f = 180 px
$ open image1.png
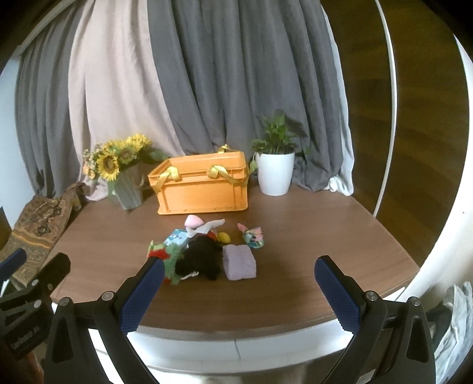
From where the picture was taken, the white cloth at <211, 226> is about 39.9 cm away.
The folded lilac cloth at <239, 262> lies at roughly 33.1 cm from the camera.
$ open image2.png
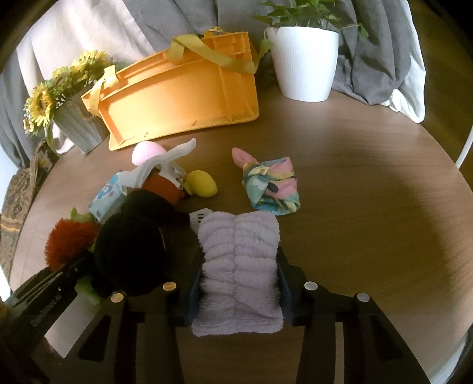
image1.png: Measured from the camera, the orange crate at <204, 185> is 51.6 cm away.
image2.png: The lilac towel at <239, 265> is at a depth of 9.5 cm.
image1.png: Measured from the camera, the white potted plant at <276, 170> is 57.6 cm away.
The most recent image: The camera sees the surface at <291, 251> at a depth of 13.8 cm.
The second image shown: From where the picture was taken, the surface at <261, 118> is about 27.2 cm away.
